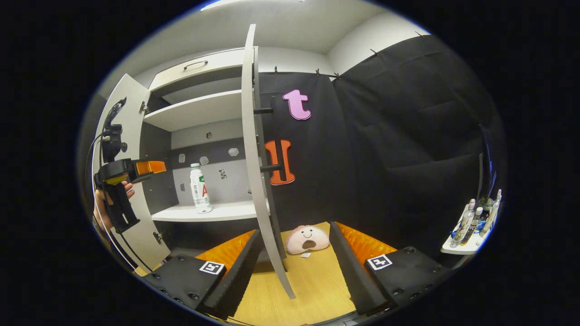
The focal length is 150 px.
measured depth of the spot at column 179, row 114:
45 centimeters
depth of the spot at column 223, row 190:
77 centimeters
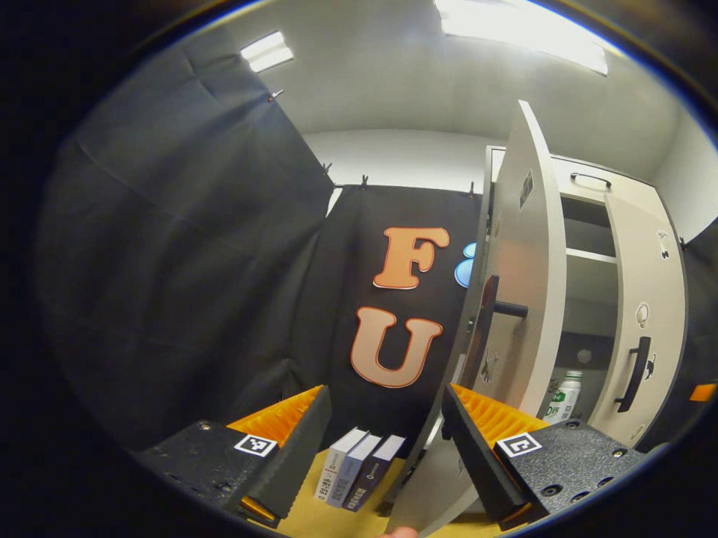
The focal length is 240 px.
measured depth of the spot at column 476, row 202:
89 centimeters
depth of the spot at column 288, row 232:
83 centimeters
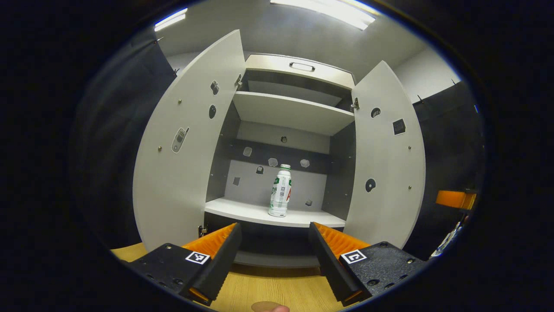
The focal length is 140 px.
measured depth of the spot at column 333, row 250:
8 centimeters
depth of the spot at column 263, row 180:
66 centimeters
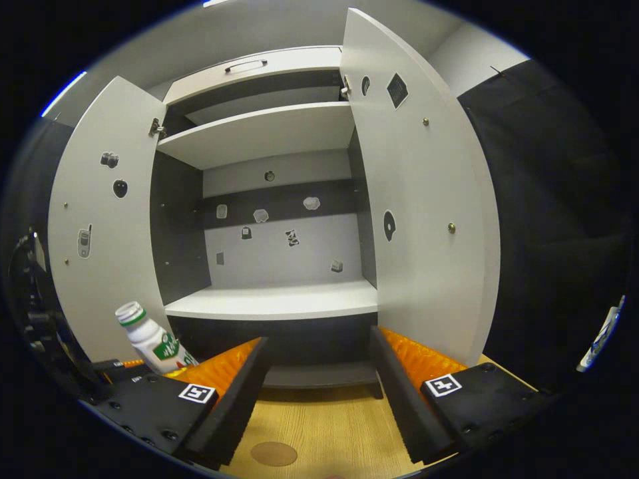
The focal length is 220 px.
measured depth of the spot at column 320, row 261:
76 centimeters
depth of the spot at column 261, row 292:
60 centimeters
